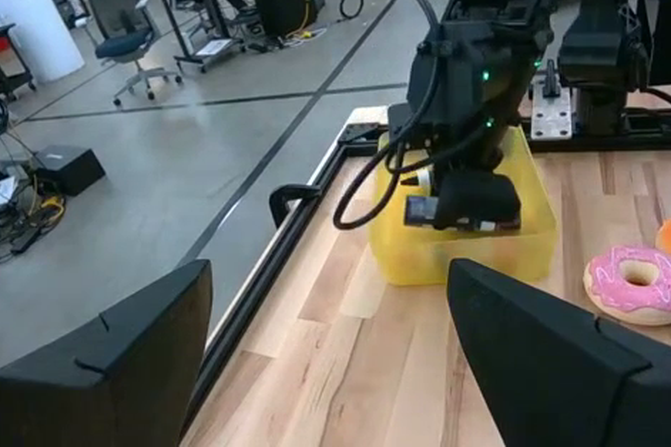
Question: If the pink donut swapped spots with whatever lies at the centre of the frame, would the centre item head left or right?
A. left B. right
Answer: B. right

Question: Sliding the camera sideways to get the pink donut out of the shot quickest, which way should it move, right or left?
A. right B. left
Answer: B. left

